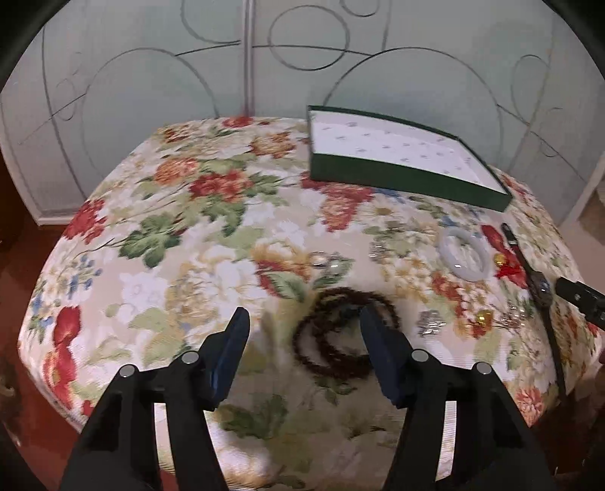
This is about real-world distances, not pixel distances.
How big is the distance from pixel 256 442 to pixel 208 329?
8.0 centimetres

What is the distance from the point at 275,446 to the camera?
0.318ft

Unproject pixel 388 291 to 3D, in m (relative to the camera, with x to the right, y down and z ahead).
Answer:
(0.065, 0.029, 0.170)

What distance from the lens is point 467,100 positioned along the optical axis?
332mm

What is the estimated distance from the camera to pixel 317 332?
147mm

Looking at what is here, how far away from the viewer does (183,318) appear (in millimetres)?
142

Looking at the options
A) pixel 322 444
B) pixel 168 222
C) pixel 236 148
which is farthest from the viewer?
pixel 236 148

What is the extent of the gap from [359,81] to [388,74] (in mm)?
62

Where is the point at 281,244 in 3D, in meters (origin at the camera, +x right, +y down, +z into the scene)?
(-0.019, -0.008, 0.191)

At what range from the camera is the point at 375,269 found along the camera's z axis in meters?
0.183

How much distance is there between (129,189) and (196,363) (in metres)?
0.279

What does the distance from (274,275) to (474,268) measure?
197mm

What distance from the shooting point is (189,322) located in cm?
14.2

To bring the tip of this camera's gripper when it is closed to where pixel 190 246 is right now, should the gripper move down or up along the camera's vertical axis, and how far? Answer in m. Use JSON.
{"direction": "up", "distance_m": 0.041}

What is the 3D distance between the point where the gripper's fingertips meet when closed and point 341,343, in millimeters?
36

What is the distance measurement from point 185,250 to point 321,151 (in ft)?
0.724

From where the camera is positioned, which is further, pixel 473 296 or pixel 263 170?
pixel 263 170

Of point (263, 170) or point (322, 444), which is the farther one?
point (263, 170)

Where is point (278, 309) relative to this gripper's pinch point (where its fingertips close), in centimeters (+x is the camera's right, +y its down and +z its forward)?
(-1.8, 0.4, 2.4)

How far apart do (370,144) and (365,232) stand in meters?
0.208

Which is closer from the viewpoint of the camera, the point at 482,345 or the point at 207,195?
the point at 482,345

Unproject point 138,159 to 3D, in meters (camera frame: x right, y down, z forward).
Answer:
(-0.268, -0.150, 0.278)

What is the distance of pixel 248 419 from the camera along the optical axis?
0.106m

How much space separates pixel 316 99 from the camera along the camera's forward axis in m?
0.391

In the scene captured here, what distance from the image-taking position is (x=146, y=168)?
0.261 meters

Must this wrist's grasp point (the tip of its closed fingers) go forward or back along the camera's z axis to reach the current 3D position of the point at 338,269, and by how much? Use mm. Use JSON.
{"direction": "forward", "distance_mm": 49}

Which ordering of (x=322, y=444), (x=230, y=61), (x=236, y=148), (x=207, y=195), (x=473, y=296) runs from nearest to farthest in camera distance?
(x=322, y=444), (x=473, y=296), (x=207, y=195), (x=236, y=148), (x=230, y=61)
